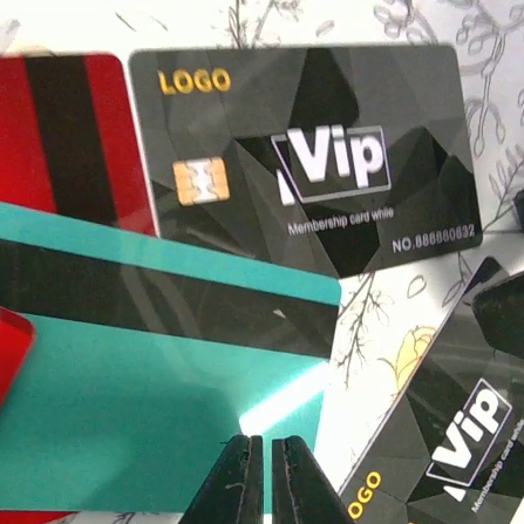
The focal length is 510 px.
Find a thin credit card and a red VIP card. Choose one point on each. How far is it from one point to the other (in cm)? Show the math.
Thin credit card: pixel (307, 152), depth ≈ 11.5 cm
Red VIP card: pixel (7, 129), depth ≈ 9.1 cm
Offset in the image plane ≈ 5.6 cm
Depth offset = 11.5 - 9.1 = 2.4 cm
Distance = sqrt(offset in the image plane^2 + depth offset^2) = sqrt(5.6^2 + 2.4^2) = 6.1 cm
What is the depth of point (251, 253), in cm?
11.0
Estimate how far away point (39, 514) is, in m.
0.094
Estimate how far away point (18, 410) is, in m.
0.091
